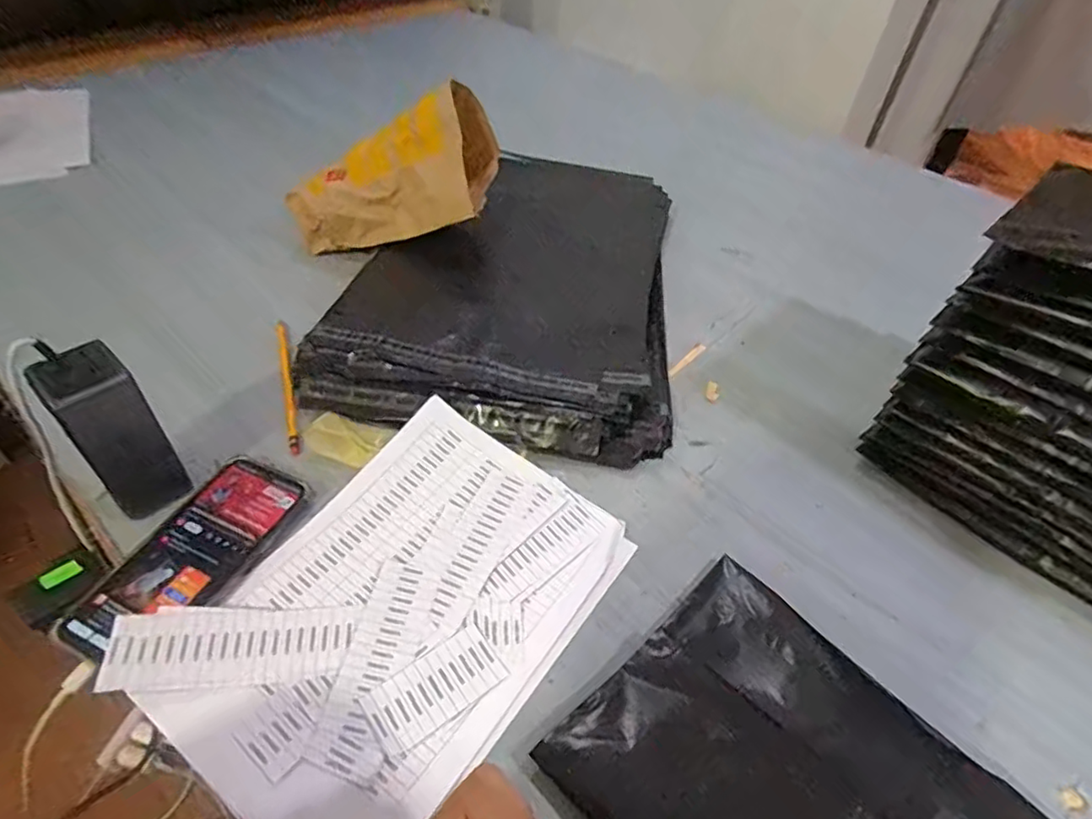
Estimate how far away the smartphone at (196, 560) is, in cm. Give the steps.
Edge pixels: (86, 658), (283, 472)
True span across the view ≈ 20.0 cm
Apparent span = √((283 - 86)² + (658 - 472)²) = 271 px
Focal length ≈ 600 px
Distance from the camera = focal length × true span / apparent span = 600 × 20.0 / 271 = 44.3 cm
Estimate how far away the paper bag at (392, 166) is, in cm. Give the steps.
Edge pixels: (308, 250), (490, 121)
True span across the view ≈ 25.1 cm
Apparent span = √((490 - 308)² + (250 - 121)²) = 223 px
Distance from the camera = focal length × true span / apparent span = 600 × 25.1 / 223 = 67.5 cm
